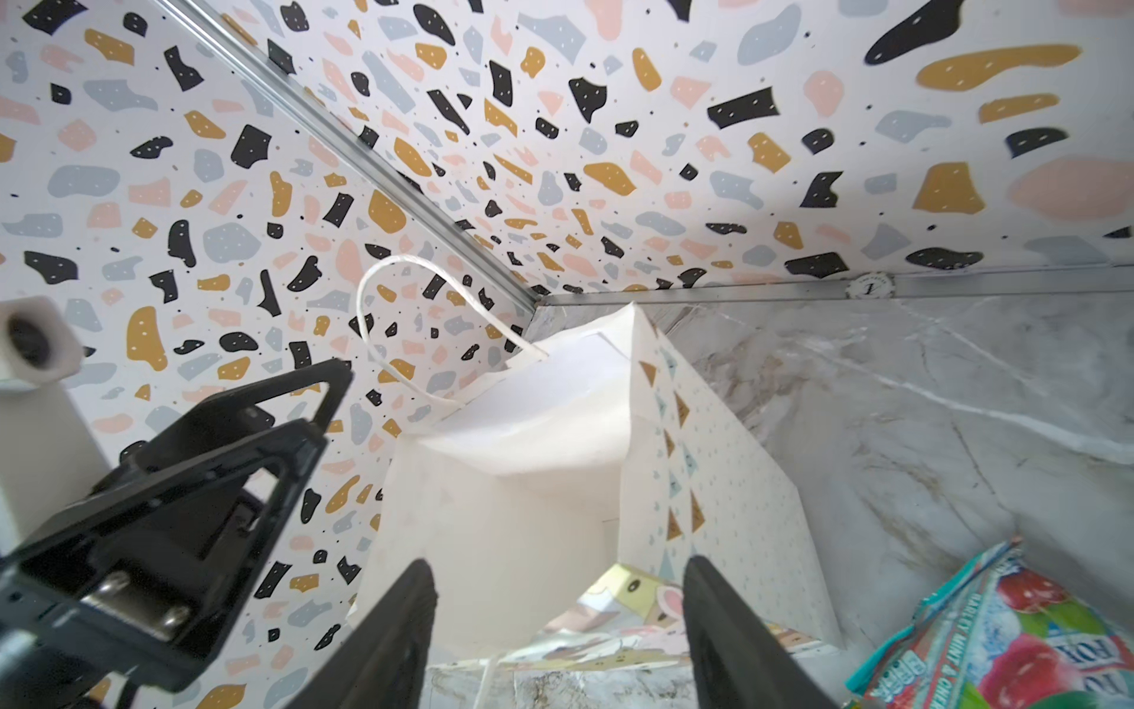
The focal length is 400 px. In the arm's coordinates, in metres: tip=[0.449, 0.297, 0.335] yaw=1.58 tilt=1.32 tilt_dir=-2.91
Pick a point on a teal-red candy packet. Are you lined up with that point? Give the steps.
Teal-red candy packet: at (1006, 643)
Where the gripper would land, going straight down: (854, 696)
Gap right in the image ≈ 0.087 m
Gap up in the image ≈ 0.012 m
Image right, in the arm's axes = (cos(yaw), sin(yaw)) = (cos(1.58), sin(1.58)) = (-0.009, 1.000)
Image up, in the arm's axes = (-sin(yaw), cos(yaw)) = (-1.000, -0.009)
Move = gap right * image right + gap up * image up = 0.087 * (-0.009, 1.000) + 0.012 * (-1.000, -0.009) = (-0.013, 0.087) m
Target = tip + move = (0.449, 0.297) + (-0.013, 0.087) = (0.436, 0.384) m
Length of the move = sqrt((-0.013)^2 + 0.087^2) = 0.088 m
Lined up (within 0.02 m)? 0.088 >= 0.02, so no
